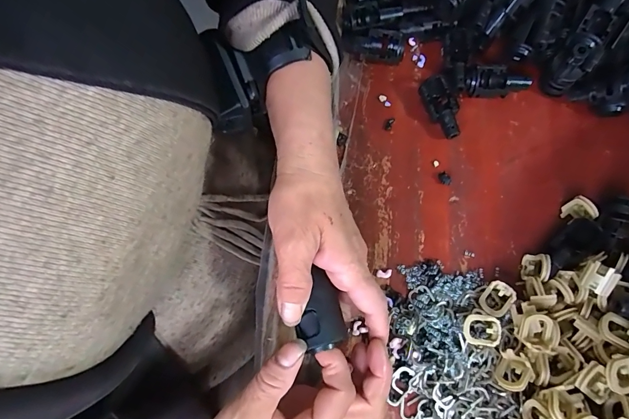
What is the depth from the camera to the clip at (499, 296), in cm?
27.3
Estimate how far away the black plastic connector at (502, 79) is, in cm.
31.7
